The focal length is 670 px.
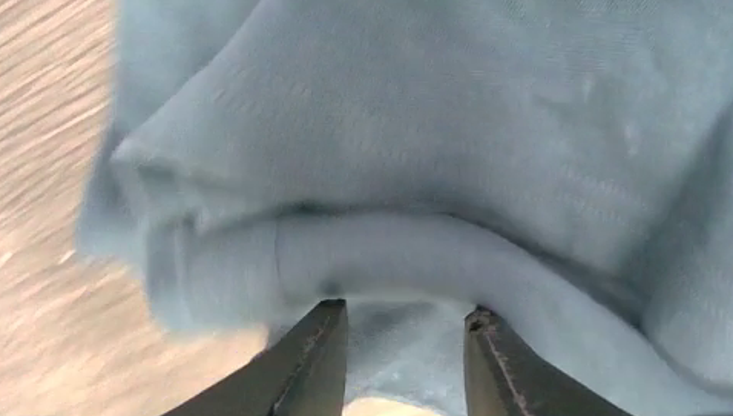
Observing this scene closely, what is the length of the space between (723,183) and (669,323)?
0.036 meters

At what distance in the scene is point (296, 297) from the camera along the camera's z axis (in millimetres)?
169

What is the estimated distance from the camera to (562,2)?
0.436ft

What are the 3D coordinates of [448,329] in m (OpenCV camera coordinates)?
(0.021, 0.031, 0.168)

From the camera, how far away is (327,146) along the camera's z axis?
153mm

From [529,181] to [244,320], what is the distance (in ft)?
0.263

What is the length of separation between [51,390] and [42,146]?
0.082 metres

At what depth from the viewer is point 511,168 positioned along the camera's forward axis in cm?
14.9

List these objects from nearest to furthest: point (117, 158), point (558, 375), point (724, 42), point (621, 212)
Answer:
point (558, 375), point (724, 42), point (621, 212), point (117, 158)

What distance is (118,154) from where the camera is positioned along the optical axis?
0.165m

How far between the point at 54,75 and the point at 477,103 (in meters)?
0.118

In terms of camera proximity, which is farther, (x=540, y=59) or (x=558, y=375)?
(x=540, y=59)

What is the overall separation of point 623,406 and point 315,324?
3.48 inches

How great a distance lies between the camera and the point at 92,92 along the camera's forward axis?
18.7 cm

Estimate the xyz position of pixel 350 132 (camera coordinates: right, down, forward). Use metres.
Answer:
(-0.003, -0.017, 0.151)

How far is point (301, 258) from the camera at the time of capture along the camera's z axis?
0.166 metres

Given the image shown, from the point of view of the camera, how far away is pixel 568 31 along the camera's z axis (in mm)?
134

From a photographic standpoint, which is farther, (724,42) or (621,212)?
(621,212)

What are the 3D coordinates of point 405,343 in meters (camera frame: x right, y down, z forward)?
(0.010, 0.035, 0.171)

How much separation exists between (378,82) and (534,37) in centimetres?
3.4

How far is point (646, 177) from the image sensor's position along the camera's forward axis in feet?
0.462

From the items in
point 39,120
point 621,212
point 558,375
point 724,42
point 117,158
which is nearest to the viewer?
point 558,375

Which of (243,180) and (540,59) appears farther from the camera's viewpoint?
(243,180)
